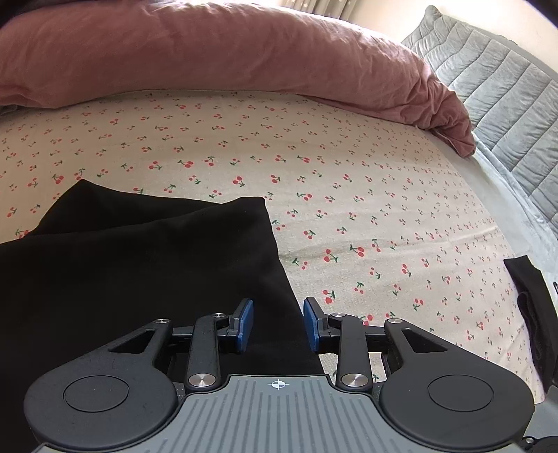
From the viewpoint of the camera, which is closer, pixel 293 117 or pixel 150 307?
pixel 150 307

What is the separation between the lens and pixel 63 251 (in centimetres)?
15.0

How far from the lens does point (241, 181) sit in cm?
28.3

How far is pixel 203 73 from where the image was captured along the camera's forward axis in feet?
1.141

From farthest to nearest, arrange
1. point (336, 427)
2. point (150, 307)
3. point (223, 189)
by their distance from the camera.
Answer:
point (223, 189), point (150, 307), point (336, 427)

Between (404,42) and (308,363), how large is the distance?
1.844 m

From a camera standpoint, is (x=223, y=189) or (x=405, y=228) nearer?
(x=223, y=189)

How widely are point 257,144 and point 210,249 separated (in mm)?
192

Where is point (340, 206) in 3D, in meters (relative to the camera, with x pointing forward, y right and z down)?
(0.305, 0.073, -0.043)

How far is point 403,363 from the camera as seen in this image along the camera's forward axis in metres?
0.065

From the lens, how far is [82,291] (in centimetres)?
14.6

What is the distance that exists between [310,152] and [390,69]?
1.348 feet

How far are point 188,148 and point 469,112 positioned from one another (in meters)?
1.296

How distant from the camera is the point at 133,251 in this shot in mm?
179

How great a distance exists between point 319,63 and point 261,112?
0.172m

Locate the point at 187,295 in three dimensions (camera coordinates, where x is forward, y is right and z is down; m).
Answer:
(0.177, -0.066, 0.038)

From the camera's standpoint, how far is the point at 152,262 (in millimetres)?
180

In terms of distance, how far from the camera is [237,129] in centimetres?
34.3

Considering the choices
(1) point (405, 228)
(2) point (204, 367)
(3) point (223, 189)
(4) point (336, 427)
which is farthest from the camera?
(1) point (405, 228)

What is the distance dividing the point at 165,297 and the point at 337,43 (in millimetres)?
552

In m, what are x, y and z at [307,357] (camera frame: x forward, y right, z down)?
(0.171, 0.020, 0.081)

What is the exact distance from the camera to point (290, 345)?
17.2 centimetres

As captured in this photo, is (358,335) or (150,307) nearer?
(358,335)
